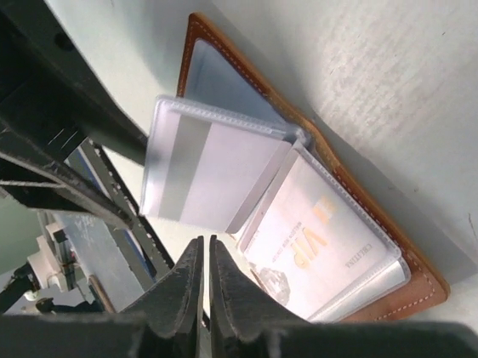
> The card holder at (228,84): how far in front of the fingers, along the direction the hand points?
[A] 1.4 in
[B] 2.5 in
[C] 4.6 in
[B] 2.5 in
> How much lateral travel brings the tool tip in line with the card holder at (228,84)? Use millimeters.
10 mm to the right
